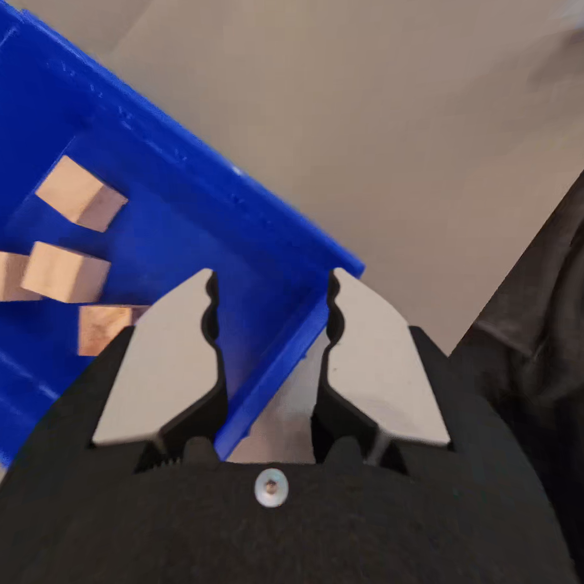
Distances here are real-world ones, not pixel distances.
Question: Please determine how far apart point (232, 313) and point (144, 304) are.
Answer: 8.2 cm

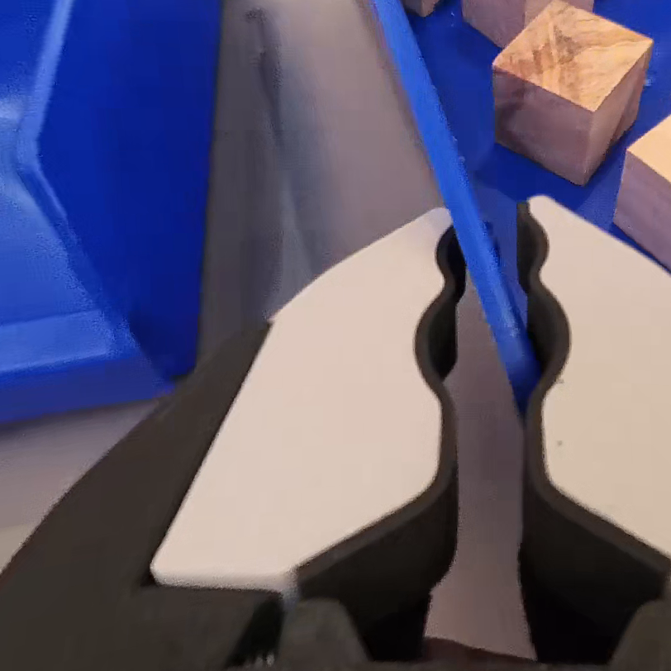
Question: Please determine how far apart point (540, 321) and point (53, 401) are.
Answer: 14.2 cm

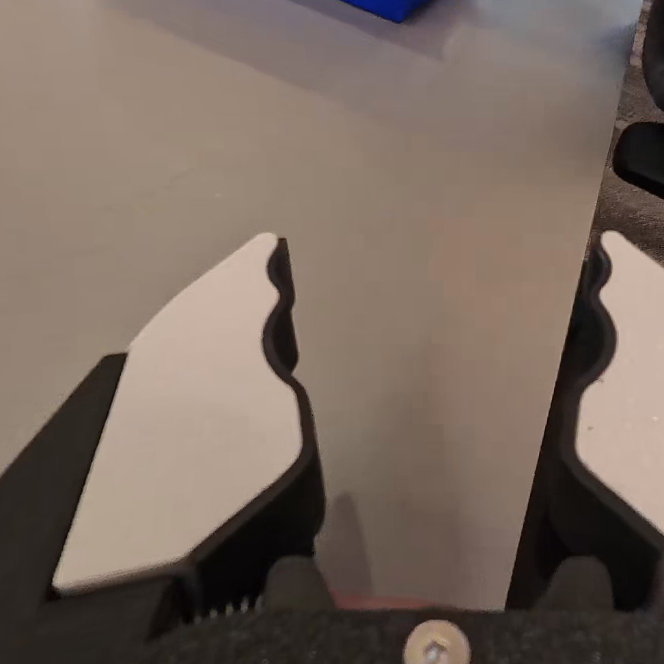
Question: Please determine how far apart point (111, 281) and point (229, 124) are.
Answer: 11.3 cm

